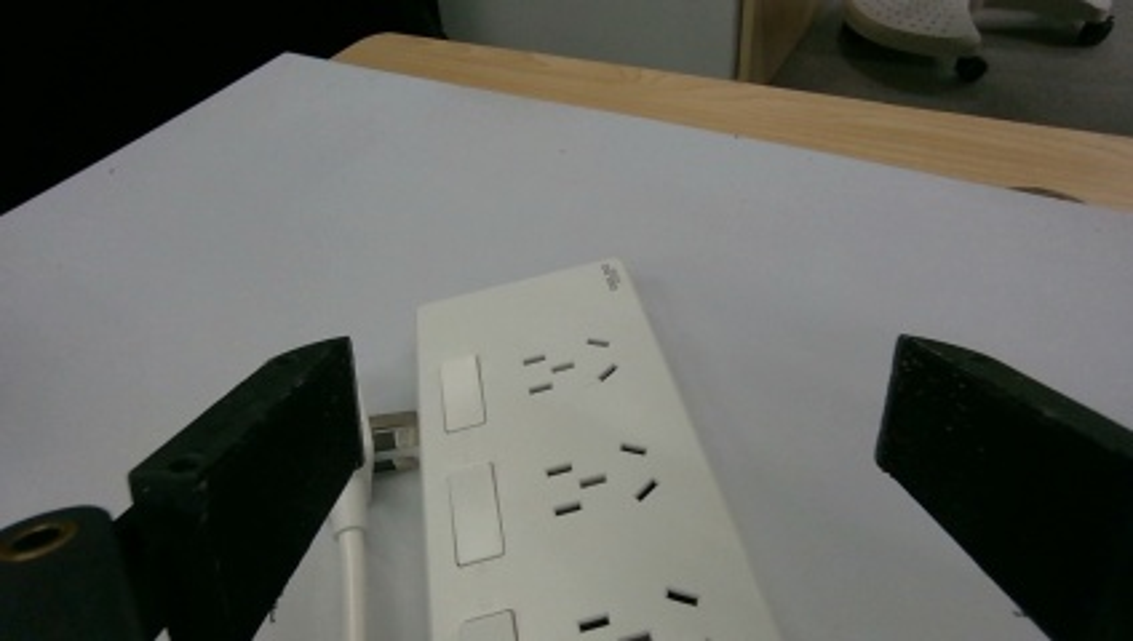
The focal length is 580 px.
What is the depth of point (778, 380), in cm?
21.3
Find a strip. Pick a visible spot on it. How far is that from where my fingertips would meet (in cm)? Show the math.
Where the fingertips would meet: at (611, 353), depth: about 11.2 cm
Strip: at (562, 455), depth: about 17.7 cm
Ahead = object depth - fingertip depth = 17.7 - 11.2 = 6.5 cm
Right of the fingertips: about -1.0 cm
Down from the fingertips: about 3.5 cm
Straight-line distance = sqrt(ahead^2 + right^2 + down^2) = sqrt(6.5^2 + (-1.0)^2 + 3.5^2) = 7.4 cm
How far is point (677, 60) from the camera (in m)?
1.39
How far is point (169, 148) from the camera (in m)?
0.41
